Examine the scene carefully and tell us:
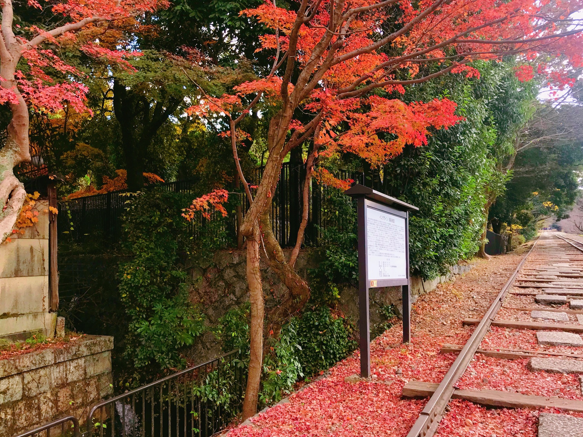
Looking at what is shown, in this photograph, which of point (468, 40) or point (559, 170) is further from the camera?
point (559, 170)

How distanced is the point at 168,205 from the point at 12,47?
4589 mm

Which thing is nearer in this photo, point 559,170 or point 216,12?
point 216,12

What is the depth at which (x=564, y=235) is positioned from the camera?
60.3 m

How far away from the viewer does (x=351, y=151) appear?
28.3ft

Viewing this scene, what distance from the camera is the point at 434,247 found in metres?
9.79

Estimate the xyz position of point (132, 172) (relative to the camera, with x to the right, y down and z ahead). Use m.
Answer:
(-4.93, -1.42, 13.17)

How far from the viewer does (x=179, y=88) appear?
26.5 feet

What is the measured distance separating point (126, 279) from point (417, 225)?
6.49 meters

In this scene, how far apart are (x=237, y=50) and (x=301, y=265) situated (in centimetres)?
565

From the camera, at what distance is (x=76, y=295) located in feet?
34.6

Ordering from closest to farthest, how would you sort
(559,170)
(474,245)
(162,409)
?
(162,409), (474,245), (559,170)

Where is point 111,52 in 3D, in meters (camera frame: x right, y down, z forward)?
(-3.20, -2.96, 7.56)

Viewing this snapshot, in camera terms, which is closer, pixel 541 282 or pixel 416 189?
pixel 416 189

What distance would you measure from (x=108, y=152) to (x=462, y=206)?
12883 mm

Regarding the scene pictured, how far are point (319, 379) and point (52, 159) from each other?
13.9 metres

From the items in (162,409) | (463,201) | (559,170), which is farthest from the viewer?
(559,170)

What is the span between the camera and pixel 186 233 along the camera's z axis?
393 inches

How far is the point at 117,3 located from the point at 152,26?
2.90 m

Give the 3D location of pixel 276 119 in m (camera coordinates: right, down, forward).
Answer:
(-0.21, -1.33, 5.70)

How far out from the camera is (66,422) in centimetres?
767

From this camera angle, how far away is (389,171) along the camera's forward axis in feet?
31.8

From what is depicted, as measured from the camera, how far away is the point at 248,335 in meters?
7.47
